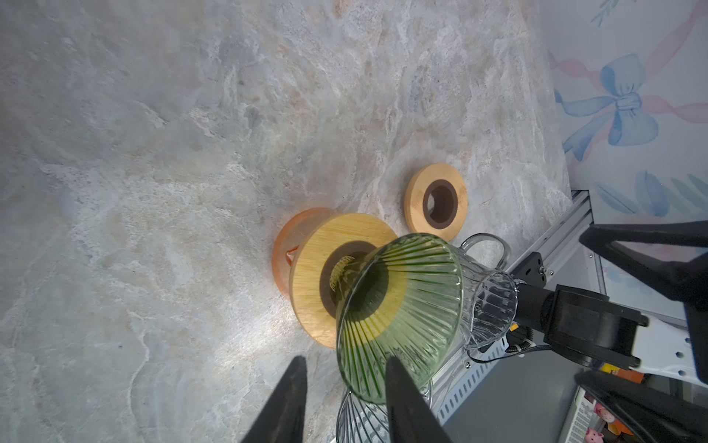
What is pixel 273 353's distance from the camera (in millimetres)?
271

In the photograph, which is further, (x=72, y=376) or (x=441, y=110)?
(x=441, y=110)

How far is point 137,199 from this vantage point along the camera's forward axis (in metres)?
0.212

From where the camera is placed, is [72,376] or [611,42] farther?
[611,42]

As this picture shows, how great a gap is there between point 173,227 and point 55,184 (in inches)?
3.19

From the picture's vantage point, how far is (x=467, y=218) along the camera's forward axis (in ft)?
1.261

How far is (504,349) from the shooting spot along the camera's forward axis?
0.445m

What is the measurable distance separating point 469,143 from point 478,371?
35.1 centimetres

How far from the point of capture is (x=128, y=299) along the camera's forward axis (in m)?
0.214

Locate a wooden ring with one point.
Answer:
[310,275]

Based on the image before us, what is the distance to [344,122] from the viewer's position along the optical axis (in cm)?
28.7

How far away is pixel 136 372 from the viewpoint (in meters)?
0.220

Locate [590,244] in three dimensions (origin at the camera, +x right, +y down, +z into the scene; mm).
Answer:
(168, 11, 171)

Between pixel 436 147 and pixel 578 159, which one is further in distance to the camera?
pixel 578 159

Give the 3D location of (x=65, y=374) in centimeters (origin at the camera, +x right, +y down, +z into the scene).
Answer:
(-22.9, 11.1, 20.0)

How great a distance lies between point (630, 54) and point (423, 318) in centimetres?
56.5

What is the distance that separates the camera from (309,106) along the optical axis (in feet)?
0.879

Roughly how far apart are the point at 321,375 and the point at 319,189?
206 mm
